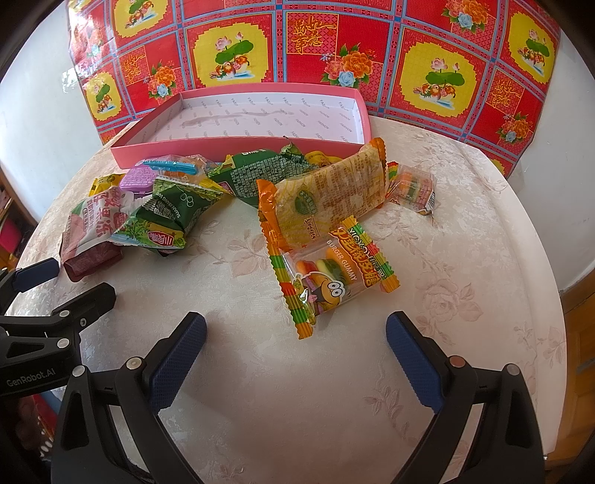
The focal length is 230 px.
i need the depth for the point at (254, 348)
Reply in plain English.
The z-distance from the camera to the point at (254, 348) is 0.106 m.
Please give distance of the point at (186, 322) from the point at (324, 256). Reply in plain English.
The point at (186, 322) and the point at (324, 256) are 0.074 m apart.
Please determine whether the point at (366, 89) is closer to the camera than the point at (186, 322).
No
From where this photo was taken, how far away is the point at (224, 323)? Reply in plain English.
The camera is separated from the point at (224, 323) by 0.112 m.
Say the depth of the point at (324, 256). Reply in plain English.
In camera coordinates, the point at (324, 256) has a depth of 0.113 m.
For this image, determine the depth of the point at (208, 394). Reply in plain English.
The point at (208, 394) sits 0.090 m from the camera.
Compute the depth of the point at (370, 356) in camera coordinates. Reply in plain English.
The point at (370, 356) has a depth from the camera of 0.103 m.
